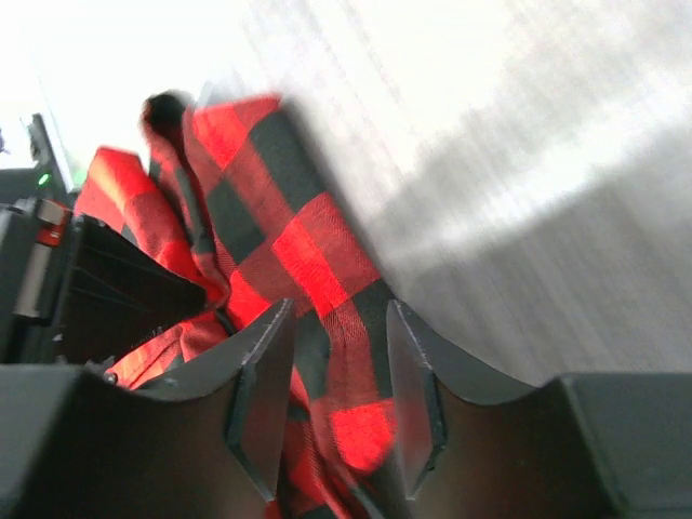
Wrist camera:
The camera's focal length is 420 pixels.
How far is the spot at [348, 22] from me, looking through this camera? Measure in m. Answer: 0.145 metres
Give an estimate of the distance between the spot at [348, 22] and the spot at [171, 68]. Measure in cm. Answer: 14.9 centimetres
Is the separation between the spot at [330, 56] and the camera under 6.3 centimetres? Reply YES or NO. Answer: NO
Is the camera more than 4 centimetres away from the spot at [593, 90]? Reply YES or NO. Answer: YES
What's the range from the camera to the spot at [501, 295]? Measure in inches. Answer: 4.8 inches
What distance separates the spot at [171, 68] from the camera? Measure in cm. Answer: 24.7 centimetres
